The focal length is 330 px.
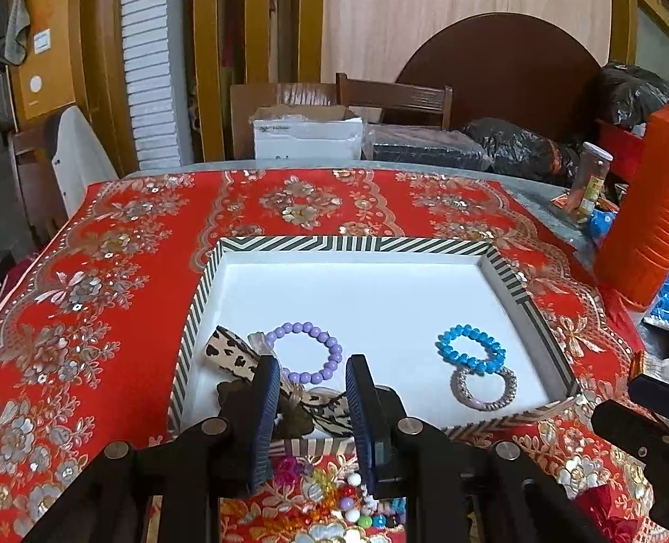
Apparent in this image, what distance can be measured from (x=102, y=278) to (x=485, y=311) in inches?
18.08

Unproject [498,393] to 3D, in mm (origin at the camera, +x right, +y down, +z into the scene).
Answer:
(149, 107, 250)

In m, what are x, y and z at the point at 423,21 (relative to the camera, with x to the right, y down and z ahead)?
(0.346, -0.928, 0.917)

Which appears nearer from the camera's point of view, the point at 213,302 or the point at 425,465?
the point at 425,465

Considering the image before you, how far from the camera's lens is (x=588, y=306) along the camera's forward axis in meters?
0.35

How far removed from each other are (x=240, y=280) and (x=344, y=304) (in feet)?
0.38

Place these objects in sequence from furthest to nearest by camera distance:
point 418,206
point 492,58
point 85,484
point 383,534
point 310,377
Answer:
point 492,58, point 418,206, point 310,377, point 383,534, point 85,484

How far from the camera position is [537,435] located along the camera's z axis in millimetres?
216

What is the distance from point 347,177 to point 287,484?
52.0 cm

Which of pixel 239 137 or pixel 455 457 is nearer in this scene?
pixel 455 457

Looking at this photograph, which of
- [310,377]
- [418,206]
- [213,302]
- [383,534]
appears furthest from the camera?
[418,206]

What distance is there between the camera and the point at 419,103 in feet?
3.09

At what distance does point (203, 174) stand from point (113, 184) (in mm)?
197

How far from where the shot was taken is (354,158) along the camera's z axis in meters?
0.74

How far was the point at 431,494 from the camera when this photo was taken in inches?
2.14

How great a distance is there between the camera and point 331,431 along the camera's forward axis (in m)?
0.21

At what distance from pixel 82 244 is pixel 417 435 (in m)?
0.52

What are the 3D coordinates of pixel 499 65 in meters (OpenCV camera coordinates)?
(0.652, -0.797, 0.958)

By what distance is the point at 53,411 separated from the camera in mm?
189

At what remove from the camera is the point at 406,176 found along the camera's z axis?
613 mm

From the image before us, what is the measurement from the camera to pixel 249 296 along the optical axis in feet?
1.07

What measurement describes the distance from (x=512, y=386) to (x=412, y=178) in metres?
0.47

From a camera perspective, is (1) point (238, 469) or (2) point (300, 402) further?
(2) point (300, 402)
